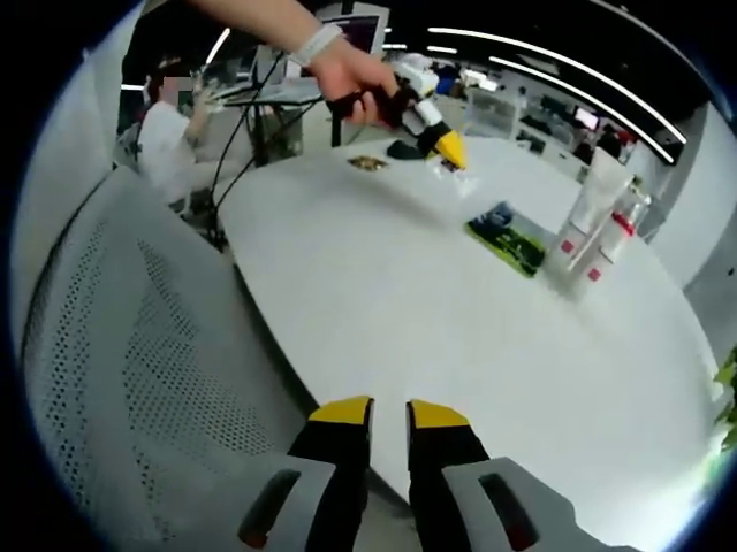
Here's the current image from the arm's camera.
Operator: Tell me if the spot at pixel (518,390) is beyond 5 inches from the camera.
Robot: Yes.
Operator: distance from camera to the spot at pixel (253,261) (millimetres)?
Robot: Approximately 235 millimetres.
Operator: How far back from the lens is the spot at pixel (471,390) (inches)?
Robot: Approximately 6.9 inches.
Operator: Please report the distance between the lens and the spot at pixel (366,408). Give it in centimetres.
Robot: Approximately 9.0 centimetres.
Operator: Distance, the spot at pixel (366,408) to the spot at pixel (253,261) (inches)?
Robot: Approximately 8.3 inches.
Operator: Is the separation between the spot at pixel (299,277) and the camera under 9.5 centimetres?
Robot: No.
